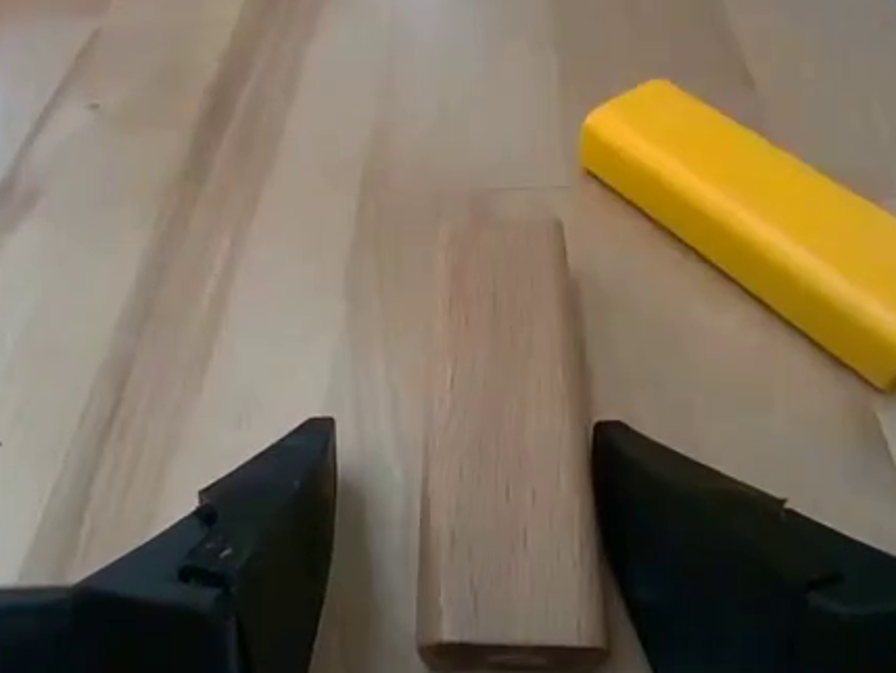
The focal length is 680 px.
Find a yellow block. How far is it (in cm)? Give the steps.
Location: (790, 226)
Edge pixels: (742, 287), (814, 167)
Span in the image = sqrt((814 - 742)^2 + (287 - 167)^2) = 140 px
Real span ≈ 2.6 cm
Depth = focal length * real span / span in the image = 680 * 2.6 / 140 = 12.6 cm
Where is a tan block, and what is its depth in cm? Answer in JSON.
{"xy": [508, 433], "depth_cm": 9.9}
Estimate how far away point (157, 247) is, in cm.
15.3
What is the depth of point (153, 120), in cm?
18.1
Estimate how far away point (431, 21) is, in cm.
19.6
